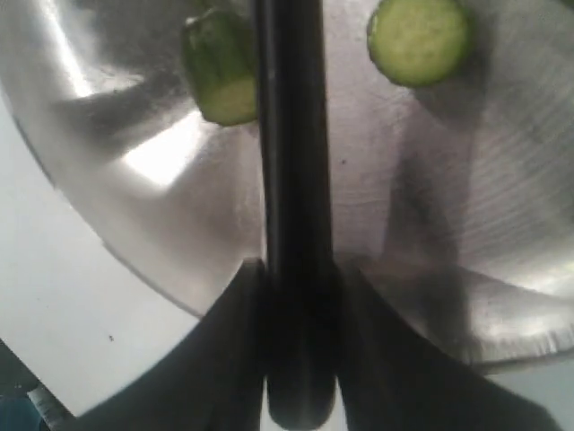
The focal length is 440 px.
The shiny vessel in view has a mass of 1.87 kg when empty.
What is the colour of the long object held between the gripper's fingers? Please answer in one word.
Black
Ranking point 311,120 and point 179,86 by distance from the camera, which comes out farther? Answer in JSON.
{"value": "point 179,86"}
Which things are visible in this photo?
Two pieces of what looks like cucumber, a shiny metal vessel, a long handle and the gripper's fingers are visible.
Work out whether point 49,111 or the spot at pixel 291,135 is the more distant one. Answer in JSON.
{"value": "point 49,111"}
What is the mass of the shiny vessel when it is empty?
The shiny vessel has a mass of 1.87 kg when empty.
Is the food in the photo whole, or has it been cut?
The food has been cut into pieces.
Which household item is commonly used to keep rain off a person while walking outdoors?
An umbrella
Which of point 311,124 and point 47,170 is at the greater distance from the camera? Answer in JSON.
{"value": "point 47,170"}
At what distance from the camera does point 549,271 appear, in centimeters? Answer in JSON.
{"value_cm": 12.0}
